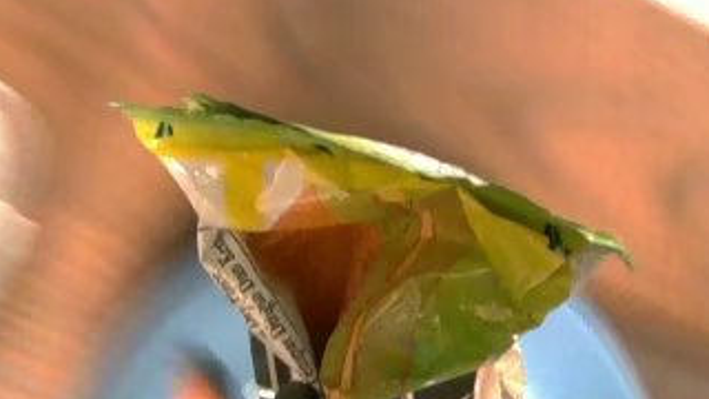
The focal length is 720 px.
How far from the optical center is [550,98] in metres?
0.32

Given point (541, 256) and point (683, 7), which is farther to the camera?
point (683, 7)

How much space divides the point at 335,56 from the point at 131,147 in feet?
0.30

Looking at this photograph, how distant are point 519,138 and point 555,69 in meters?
0.04

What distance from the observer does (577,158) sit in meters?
0.32

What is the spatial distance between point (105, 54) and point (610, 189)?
22.2cm

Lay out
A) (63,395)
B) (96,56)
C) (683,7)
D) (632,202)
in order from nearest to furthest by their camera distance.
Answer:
(63,395) < (96,56) < (632,202) < (683,7)

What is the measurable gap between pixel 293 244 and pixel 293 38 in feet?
0.66

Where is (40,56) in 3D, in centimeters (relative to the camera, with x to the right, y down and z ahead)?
(-11.5, -5.3, 25.7)

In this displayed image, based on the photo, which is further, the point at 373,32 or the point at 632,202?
the point at 632,202

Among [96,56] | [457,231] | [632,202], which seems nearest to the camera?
[457,231]

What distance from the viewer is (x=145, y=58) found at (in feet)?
0.88

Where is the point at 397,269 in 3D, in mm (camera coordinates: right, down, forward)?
(6, 9, 99)

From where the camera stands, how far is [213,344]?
0.26 metres

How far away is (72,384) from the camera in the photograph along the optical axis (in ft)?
0.80

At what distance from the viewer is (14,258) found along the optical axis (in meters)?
0.24

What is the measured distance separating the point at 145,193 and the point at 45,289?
0.156ft

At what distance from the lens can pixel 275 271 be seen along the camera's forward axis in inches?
4.05

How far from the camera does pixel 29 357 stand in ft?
0.79

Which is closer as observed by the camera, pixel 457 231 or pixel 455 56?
pixel 457 231

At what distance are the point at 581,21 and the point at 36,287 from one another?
26.0 centimetres

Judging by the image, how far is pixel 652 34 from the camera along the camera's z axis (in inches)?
13.69

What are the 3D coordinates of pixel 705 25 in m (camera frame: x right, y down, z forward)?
(0.173, -0.086, 0.359)
